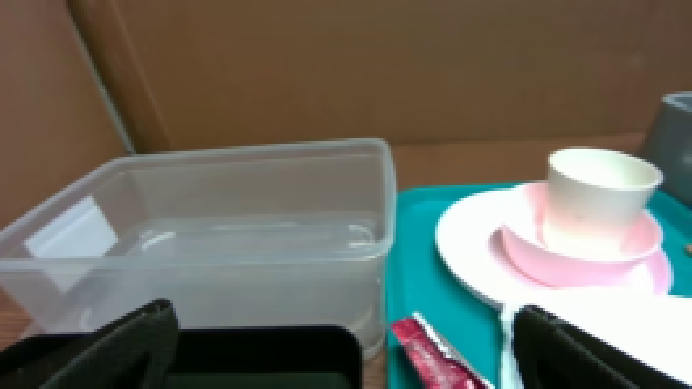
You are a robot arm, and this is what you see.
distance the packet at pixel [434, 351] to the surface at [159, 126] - 69 centimeters
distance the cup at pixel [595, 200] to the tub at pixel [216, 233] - 39 centimeters
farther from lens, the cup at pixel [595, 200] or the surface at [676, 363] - the cup at pixel [595, 200]
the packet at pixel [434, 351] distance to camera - 23 centimeters
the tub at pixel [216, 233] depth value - 43 centimeters
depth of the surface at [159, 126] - 71 centimeters
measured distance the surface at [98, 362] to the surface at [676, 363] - 31 centimeters
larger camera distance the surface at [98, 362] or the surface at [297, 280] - the surface at [297, 280]
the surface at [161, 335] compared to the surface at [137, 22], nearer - the surface at [161, 335]
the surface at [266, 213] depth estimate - 43 centimeters
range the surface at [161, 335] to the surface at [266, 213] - 35 centimeters
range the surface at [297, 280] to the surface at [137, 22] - 60 centimeters
